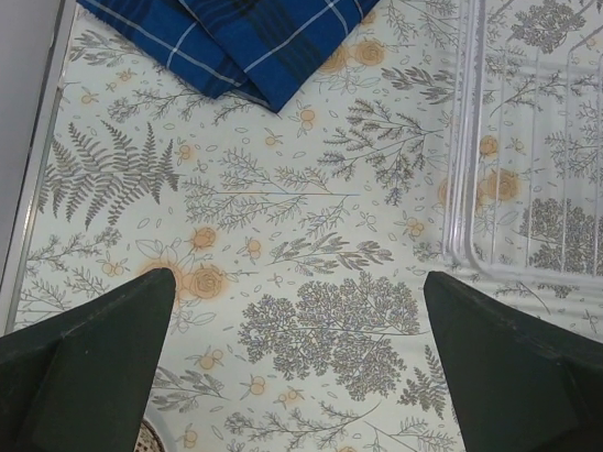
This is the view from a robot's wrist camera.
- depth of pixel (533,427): 3.2 inches
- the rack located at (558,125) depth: 16.0 inches
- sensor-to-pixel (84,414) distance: 3.5 inches
